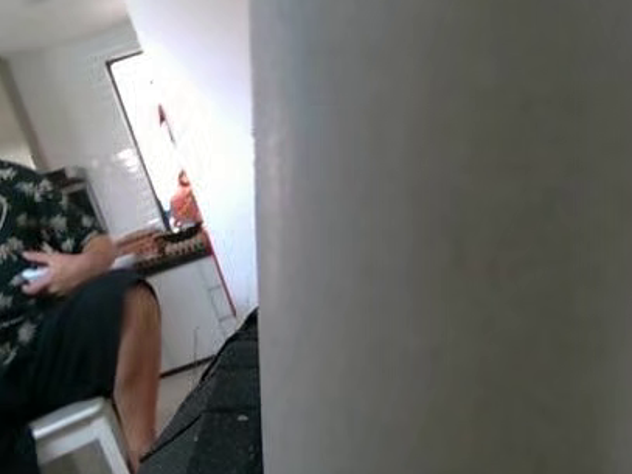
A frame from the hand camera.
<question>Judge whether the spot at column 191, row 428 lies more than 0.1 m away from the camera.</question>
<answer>Nope</answer>
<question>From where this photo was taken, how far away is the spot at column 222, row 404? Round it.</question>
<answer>0.07 m</answer>
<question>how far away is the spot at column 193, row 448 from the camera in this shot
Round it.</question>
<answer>0.07 m</answer>
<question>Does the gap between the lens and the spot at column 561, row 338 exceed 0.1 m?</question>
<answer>Nope</answer>
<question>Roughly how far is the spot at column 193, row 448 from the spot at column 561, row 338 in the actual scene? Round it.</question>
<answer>0.04 m</answer>
